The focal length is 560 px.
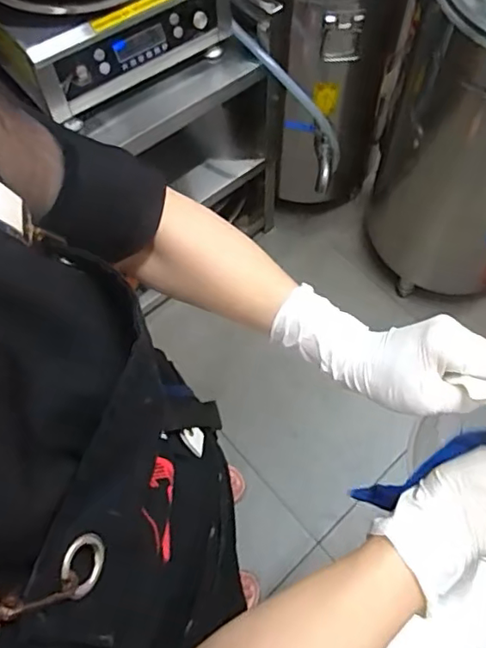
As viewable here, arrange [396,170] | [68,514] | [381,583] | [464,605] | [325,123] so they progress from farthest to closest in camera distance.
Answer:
[396,170]
[325,123]
[464,605]
[381,583]
[68,514]

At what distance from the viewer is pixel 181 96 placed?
3.556ft

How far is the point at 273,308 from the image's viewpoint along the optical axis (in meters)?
0.423

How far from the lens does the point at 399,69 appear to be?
4.334ft

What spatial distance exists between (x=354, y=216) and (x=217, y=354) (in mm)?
579

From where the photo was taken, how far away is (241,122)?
1.347 meters

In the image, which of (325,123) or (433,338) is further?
(325,123)

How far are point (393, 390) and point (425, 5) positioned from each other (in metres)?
1.079

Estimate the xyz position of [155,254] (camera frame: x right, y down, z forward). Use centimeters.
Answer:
(-6.6, -5.4, 42.1)

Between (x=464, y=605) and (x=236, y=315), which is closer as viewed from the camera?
(x=236, y=315)

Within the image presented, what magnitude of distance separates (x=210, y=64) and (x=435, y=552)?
1009 millimetres

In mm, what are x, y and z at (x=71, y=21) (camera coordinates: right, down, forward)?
(-284, -505, 899)

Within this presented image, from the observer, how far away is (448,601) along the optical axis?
53.9 centimetres

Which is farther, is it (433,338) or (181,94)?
(181,94)

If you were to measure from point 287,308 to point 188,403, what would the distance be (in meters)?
0.164

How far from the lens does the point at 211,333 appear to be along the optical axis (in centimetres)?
149.6

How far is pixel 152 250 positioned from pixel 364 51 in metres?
0.955

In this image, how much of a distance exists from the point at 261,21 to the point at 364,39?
0.727 ft

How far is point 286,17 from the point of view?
3.574 ft

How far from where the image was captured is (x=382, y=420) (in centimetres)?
125.8

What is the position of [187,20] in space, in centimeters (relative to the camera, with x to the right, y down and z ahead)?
(-10.4, -56.5, 99.2)

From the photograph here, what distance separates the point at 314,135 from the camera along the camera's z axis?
1.263m

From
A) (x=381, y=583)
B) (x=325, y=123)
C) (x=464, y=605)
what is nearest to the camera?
(x=381, y=583)
